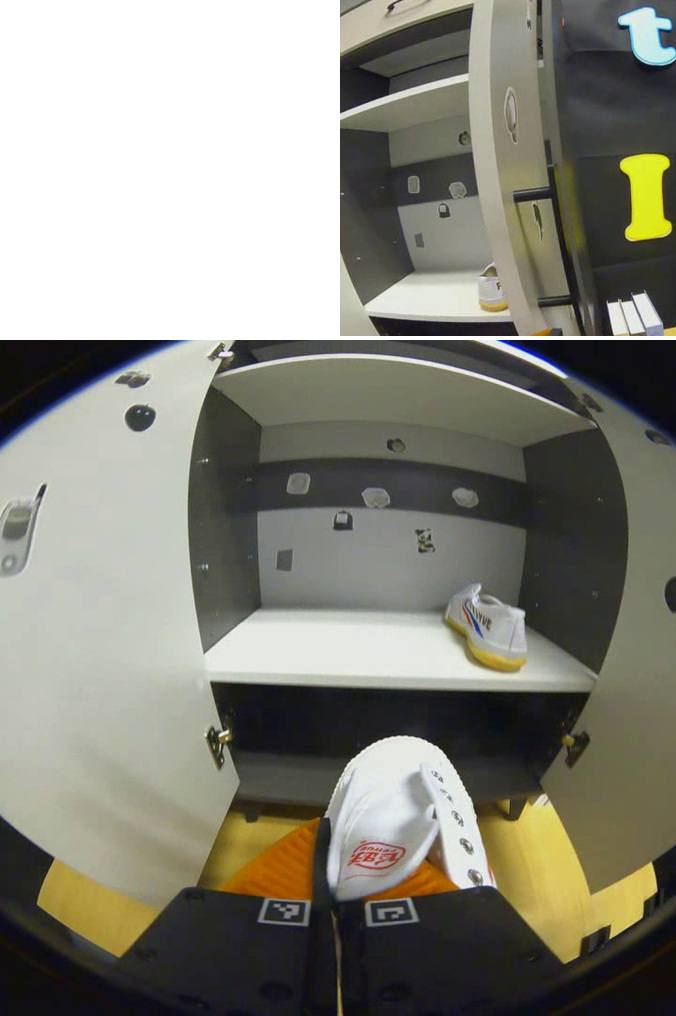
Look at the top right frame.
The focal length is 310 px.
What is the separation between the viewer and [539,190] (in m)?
0.22

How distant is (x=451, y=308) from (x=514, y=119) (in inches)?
17.66

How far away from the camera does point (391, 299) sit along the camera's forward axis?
1.997ft

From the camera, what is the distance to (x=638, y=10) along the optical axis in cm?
95.9

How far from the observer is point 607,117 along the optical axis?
0.96 meters

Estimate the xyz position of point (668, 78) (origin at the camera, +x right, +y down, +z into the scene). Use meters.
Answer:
(0.550, -0.391, 0.936)

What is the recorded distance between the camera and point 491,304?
487 mm

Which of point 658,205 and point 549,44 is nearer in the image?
point 549,44

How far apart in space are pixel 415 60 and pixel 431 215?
1.510 ft

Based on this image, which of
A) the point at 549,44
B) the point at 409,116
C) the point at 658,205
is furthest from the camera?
the point at 658,205

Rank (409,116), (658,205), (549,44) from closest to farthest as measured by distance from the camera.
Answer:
(549,44) < (409,116) < (658,205)

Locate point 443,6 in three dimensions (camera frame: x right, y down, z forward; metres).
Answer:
(-0.155, -0.329, 0.478)

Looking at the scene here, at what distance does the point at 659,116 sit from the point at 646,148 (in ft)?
0.47

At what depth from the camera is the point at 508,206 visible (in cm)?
20.0

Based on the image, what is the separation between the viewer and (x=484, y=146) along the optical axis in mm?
192

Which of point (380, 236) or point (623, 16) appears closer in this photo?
point (380, 236)

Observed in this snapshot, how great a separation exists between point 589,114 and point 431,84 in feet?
2.02

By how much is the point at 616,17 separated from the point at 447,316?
1179 millimetres

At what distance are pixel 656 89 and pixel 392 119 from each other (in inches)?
33.68

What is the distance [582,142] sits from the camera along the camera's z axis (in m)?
0.97

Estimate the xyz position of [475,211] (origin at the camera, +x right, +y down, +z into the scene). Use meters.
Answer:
(-0.090, 0.125, 0.782)

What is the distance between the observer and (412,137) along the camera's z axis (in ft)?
2.69

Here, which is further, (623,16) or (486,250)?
(623,16)
